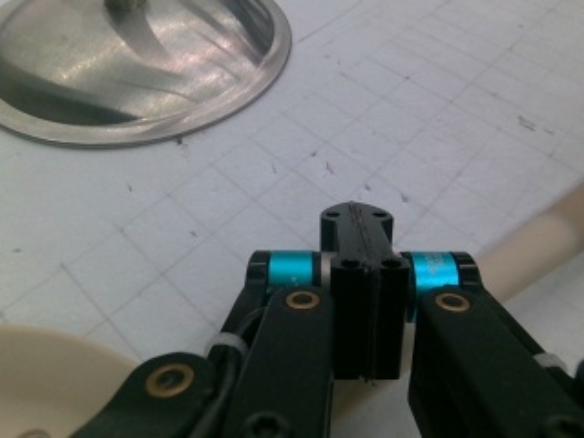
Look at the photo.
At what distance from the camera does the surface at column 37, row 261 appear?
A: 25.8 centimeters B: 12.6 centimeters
B: 12.6 centimeters
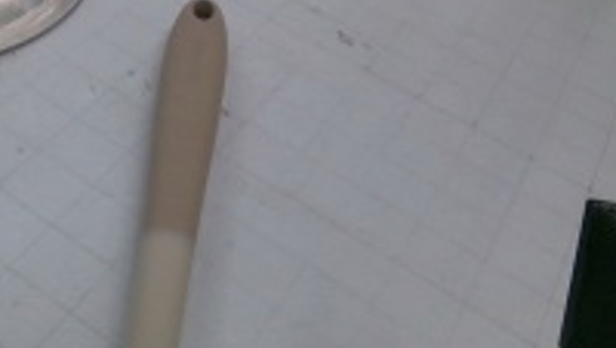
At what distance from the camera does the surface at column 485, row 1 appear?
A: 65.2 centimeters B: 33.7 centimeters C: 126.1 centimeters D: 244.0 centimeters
B: 33.7 centimeters
